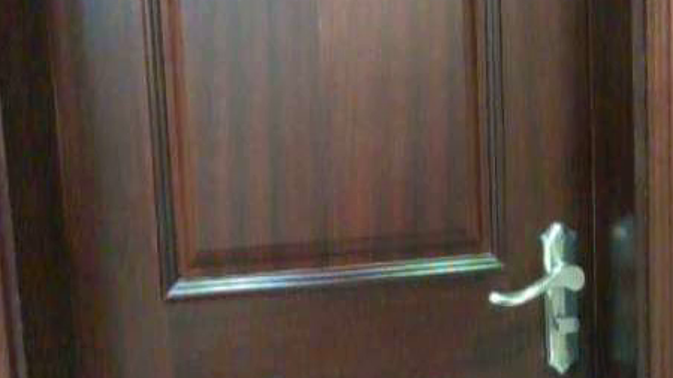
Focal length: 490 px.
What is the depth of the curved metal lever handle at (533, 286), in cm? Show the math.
Actual span: about 11.4 cm
Endpoints: (489, 297), (583, 274)
Apparent span = sqrt((583 - 489)^2 + (297 - 274)^2) = 97 px
Depth = focal length * actual span / apparent span = 490 * 11.4 / 97 = 57.6 cm
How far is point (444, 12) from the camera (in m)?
0.610
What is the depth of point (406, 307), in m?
0.625
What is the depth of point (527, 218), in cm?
62.2
